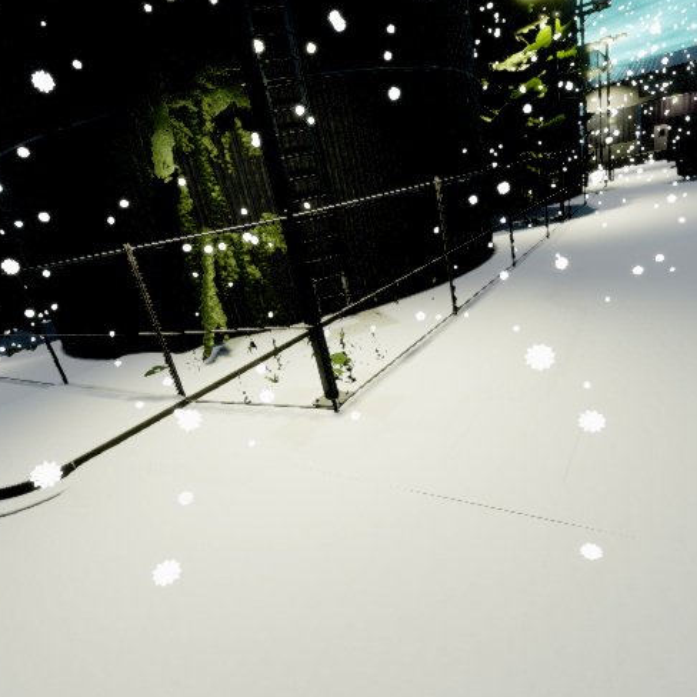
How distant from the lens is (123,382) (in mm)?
11042

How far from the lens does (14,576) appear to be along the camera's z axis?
17.7 feet

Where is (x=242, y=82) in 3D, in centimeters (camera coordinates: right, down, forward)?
(-248, -624, 1100)

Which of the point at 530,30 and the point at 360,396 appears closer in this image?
the point at 360,396

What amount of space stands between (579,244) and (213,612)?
16447 mm

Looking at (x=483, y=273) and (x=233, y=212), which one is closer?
(x=233, y=212)

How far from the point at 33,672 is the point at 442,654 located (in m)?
3.56

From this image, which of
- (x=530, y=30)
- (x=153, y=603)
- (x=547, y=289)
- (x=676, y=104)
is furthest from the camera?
(x=676, y=104)

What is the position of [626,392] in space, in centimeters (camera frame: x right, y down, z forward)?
(389, 62, 621)

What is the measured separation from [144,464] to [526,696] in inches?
240

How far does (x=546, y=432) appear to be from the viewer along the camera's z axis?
18.8ft

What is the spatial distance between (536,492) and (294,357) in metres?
6.72

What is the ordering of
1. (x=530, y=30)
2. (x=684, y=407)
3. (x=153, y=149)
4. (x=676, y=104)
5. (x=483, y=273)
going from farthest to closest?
(x=676, y=104) → (x=530, y=30) → (x=483, y=273) → (x=153, y=149) → (x=684, y=407)

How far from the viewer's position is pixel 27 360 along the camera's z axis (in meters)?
16.7

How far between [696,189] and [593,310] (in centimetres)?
2027

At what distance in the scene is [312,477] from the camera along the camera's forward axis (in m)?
5.93

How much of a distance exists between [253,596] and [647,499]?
12.7 feet

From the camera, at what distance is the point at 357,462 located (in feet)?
19.8

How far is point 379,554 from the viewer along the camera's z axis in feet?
14.5

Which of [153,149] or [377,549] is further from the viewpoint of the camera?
[153,149]

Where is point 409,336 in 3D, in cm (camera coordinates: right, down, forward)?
(138, -25, 1018)

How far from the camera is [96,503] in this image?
6.52 m

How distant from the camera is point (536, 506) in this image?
452cm
